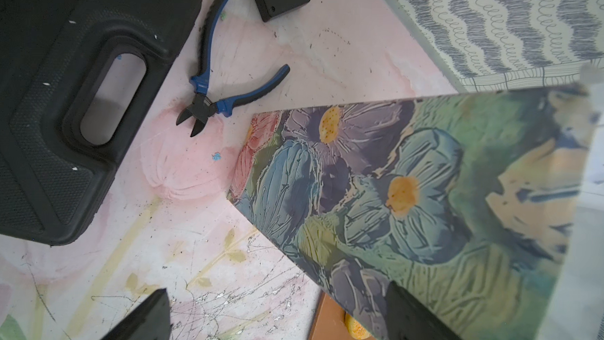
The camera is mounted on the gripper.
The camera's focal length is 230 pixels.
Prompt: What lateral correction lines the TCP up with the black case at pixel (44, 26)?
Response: Left by 6.1 in

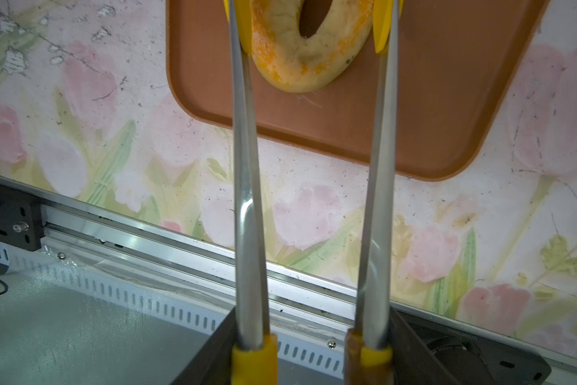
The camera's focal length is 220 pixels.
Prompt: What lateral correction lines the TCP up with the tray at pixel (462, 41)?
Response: Right by 4.5 in

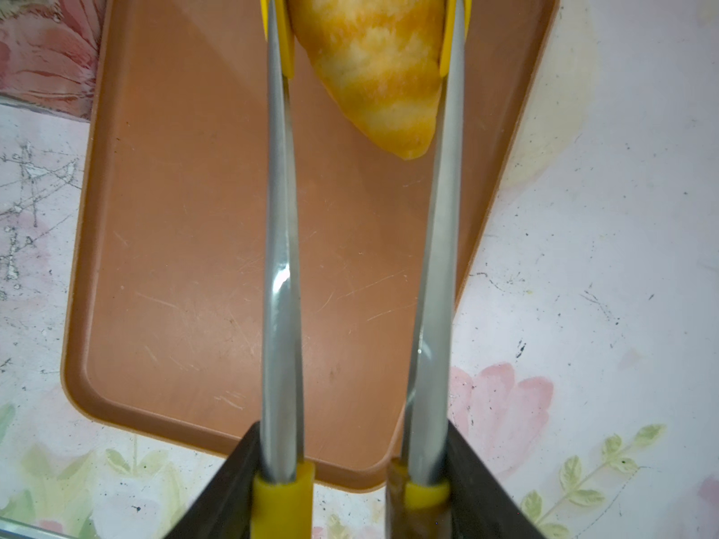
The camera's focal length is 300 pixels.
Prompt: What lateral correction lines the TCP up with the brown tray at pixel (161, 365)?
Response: Left by 5.8 in

